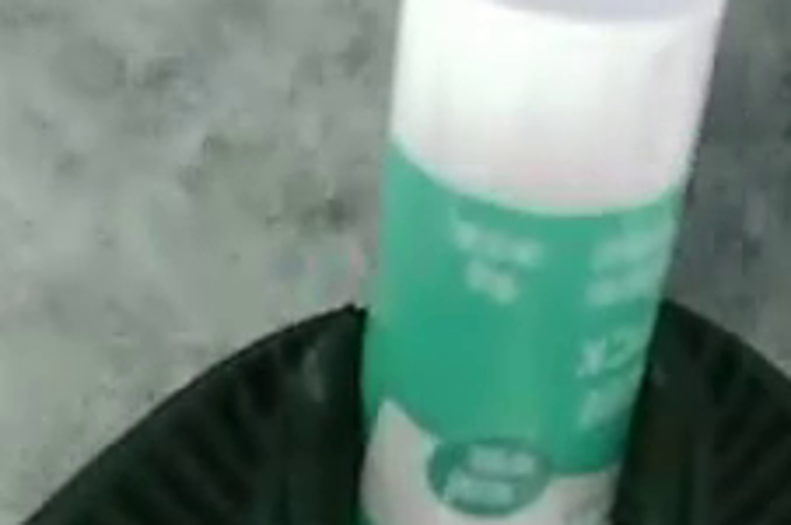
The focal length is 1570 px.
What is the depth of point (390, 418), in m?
0.116
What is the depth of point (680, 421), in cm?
11.5
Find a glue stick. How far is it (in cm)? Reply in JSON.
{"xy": [558, 29], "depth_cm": 9.9}
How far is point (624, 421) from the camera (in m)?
0.117
